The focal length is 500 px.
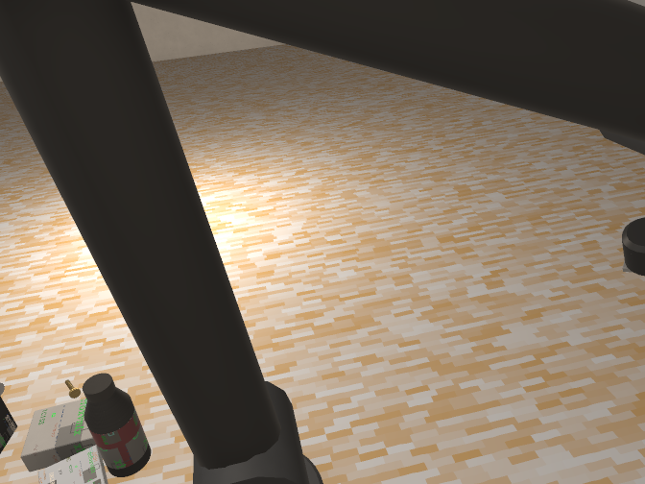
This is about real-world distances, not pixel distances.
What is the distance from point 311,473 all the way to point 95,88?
0.417 meters

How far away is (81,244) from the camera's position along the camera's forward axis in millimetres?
1069

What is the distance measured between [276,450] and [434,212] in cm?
72.2

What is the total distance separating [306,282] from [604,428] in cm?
47.8

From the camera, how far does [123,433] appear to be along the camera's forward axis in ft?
1.770

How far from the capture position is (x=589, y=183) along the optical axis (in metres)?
1.100

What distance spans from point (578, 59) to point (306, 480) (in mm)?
377

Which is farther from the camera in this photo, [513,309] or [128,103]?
[513,309]

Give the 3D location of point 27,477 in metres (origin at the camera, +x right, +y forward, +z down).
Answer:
(-0.340, 0.576, 0.271)

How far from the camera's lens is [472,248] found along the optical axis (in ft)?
3.008

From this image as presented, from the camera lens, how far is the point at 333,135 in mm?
1544

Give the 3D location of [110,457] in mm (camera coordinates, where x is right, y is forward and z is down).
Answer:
(-232, 549, 236)

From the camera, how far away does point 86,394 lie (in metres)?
0.516

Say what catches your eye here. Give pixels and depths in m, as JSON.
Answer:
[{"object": "box", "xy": [56, 435], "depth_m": 0.590}, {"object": "bottle", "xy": [115, 426], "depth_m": 0.531}]

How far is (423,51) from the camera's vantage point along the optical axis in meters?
0.277

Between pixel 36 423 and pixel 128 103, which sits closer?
pixel 128 103

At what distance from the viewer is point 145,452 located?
57.5 cm
